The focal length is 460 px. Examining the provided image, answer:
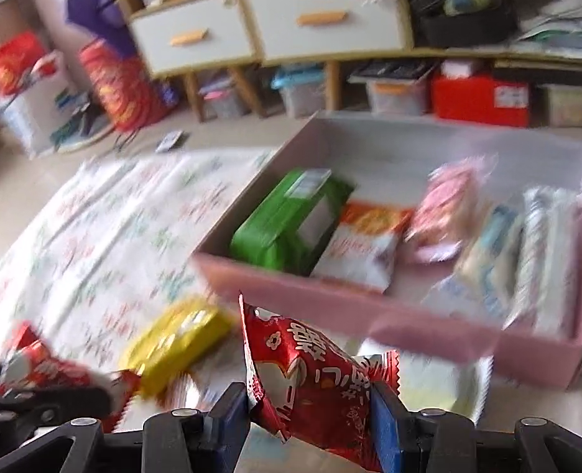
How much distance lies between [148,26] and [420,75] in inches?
30.04

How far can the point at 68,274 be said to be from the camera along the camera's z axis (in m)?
0.418

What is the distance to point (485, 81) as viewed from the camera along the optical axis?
3.085ft

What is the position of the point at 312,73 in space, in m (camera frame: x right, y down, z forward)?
(0.053, -0.433, 1.175)

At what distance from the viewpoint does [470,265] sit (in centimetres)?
27.1

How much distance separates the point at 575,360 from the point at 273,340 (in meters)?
0.168

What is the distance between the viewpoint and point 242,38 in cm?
112.6

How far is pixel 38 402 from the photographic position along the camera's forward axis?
6.32 inches

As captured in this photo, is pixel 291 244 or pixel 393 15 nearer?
pixel 291 244

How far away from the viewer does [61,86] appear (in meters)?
1.648

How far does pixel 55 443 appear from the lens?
7.5cm

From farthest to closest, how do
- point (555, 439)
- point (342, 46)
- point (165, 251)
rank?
point (342, 46)
point (165, 251)
point (555, 439)

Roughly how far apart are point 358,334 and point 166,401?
12.7 centimetres

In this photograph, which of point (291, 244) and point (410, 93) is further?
point (410, 93)

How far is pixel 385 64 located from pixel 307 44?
194 millimetres

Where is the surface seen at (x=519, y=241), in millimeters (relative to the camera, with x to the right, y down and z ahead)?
(153, 1, 286)

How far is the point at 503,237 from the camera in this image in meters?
0.283

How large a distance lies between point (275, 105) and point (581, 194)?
1.127 m

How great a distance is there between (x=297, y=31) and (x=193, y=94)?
438mm

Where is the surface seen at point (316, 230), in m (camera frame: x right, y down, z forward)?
(0.018, -0.004, 0.325)

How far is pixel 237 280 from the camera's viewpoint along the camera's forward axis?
30.1cm

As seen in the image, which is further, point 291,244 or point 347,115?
point 347,115

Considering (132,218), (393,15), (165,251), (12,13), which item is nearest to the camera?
(165,251)
